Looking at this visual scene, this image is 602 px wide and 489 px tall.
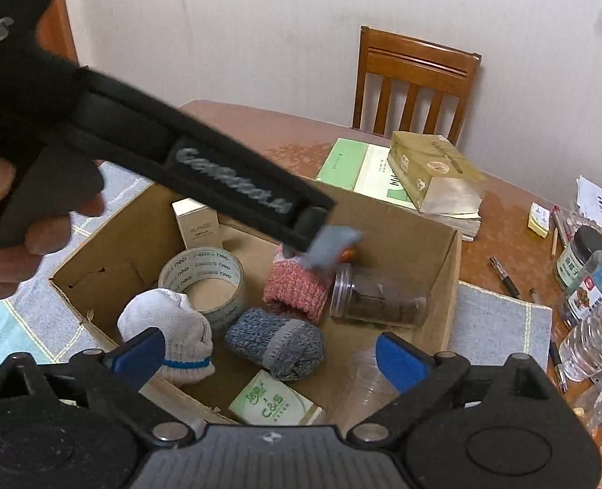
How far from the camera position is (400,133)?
0.46 m

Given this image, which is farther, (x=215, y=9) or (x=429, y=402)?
(x=215, y=9)

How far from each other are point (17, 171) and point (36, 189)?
0.01m

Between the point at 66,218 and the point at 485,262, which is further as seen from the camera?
the point at 485,262

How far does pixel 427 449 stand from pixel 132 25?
180.0 cm

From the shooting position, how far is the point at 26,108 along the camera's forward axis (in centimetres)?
6.1

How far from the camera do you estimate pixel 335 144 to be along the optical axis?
53.7 centimetres

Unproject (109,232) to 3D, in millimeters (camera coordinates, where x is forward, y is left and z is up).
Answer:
(269, 169, 12)

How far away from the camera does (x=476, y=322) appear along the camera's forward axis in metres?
0.33

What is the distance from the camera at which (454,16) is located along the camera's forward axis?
773 mm

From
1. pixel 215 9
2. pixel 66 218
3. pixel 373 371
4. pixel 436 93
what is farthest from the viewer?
pixel 215 9

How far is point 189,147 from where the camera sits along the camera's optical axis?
3.47 inches

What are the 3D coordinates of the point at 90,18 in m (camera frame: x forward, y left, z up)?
(1.269, 1.101, 1.250)

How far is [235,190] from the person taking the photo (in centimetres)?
10.1

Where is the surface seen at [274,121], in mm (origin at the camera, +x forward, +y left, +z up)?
(637, 48, 241)

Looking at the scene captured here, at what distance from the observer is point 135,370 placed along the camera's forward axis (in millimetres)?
97

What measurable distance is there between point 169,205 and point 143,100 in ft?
0.91

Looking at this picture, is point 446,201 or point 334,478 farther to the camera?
point 446,201

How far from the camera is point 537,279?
0.38 metres

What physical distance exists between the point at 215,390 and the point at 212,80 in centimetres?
135.3

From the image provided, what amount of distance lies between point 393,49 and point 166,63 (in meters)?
1.02

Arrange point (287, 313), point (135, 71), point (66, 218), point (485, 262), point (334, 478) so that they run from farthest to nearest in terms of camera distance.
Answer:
point (135, 71), point (485, 262), point (287, 313), point (66, 218), point (334, 478)
